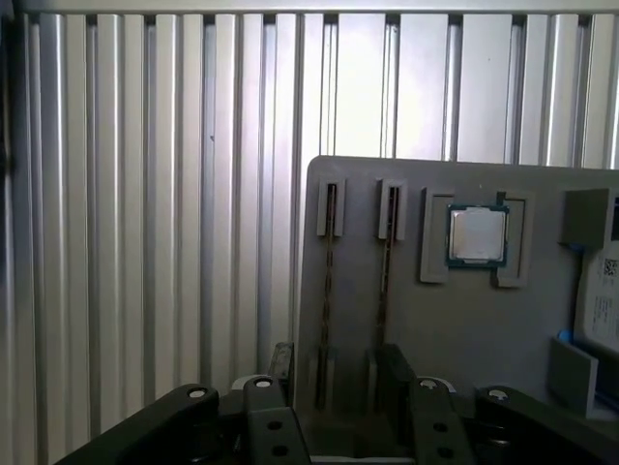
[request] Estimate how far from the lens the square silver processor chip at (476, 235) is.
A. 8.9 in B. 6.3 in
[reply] A. 8.9 in
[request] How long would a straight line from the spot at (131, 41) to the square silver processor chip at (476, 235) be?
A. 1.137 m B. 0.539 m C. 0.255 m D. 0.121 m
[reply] C. 0.255 m
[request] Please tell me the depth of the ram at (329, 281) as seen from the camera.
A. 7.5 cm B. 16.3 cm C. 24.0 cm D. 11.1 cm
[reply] C. 24.0 cm
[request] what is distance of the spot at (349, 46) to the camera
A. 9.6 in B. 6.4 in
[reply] A. 9.6 in
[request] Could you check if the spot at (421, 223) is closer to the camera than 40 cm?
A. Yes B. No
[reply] A. Yes
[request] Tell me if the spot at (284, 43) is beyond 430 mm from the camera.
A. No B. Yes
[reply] A. No
